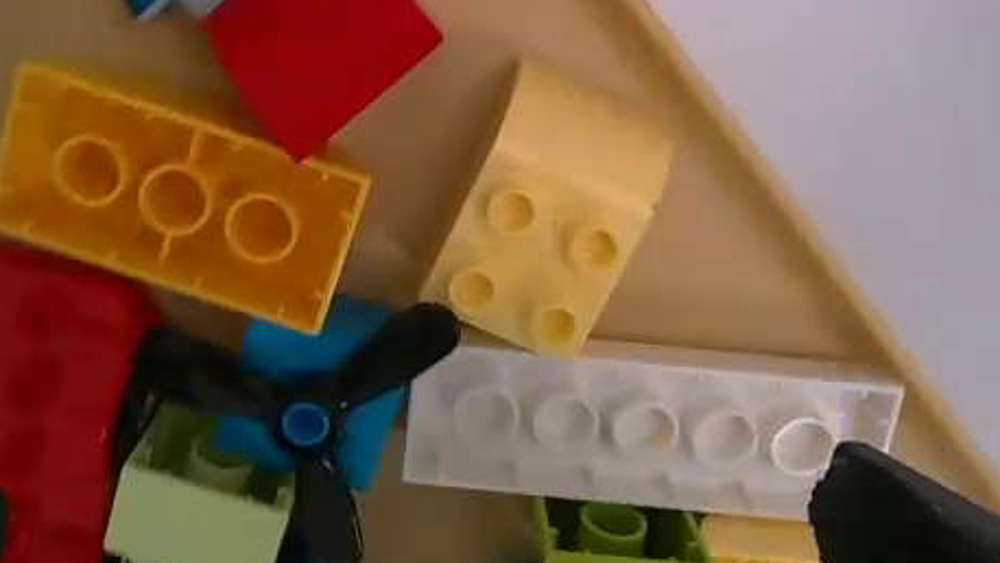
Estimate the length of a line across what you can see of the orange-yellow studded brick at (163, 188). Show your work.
True size ≈ 6.6 cm
Opposite edges: (1, 134), (349, 250)
Size in the image = √((349 - 1)² + (250 - 134)²) = 367 px
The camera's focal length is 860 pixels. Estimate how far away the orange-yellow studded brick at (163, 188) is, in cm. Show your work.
Distance from the camera = focal length × true size / size in the image = 860 × 6.6 / 367 = 15.5 cm
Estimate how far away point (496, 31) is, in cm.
16.6
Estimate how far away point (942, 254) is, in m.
0.177
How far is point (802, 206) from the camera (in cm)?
17.2
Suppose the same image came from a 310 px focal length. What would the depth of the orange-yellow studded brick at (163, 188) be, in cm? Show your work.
Distance from the camera = focal length × true size / size in the image = 310 × 6.6 / 367 = 5.6 cm
